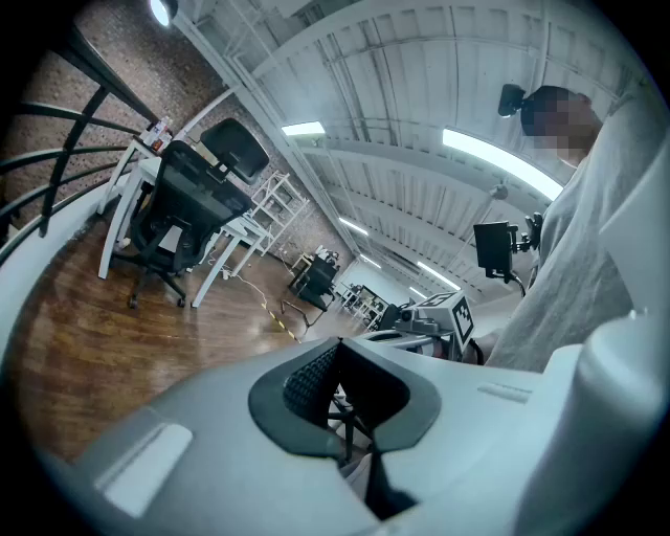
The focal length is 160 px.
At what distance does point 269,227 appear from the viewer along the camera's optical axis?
4.207 metres

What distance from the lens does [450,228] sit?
102.99 inches

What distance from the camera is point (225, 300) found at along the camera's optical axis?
1.418 m

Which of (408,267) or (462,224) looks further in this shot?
(408,267)

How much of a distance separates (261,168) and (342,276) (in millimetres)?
4608

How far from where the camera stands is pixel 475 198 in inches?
56.23

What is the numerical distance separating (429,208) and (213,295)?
3.517 meters

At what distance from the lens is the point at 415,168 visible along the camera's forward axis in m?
1.763

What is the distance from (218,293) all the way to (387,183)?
3.317 metres

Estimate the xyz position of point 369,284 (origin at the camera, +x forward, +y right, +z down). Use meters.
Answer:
(4.795, 1.004, 0.580)

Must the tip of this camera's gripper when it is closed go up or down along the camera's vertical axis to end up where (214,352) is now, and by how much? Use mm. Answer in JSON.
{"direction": "down", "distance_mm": 547}

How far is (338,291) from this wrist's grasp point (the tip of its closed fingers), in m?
4.792

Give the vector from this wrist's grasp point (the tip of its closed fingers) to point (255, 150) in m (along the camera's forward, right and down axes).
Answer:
(0.472, -0.375, -0.581)

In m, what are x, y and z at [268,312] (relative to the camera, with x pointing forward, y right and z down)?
(1.858, -0.856, 0.594)

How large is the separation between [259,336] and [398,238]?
4417mm

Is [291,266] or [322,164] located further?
[291,266]

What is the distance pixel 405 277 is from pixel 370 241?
161.2 cm

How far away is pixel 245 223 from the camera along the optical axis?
1.628 m

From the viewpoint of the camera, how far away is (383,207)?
11.671ft

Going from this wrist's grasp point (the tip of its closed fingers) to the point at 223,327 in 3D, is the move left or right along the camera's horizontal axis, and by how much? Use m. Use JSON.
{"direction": "left", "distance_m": 0.954}

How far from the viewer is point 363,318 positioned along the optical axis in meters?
4.407

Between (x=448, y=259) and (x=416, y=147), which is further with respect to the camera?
(x=448, y=259)

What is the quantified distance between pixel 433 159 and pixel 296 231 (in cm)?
422.9

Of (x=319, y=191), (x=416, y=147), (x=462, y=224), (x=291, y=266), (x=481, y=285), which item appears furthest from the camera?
(x=291, y=266)

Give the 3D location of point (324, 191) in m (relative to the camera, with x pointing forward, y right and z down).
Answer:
(4.321, -0.361, -2.161)

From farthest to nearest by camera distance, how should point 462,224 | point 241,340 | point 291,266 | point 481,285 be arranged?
point 291,266 → point 481,285 → point 462,224 → point 241,340

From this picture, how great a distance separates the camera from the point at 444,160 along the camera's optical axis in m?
1.564
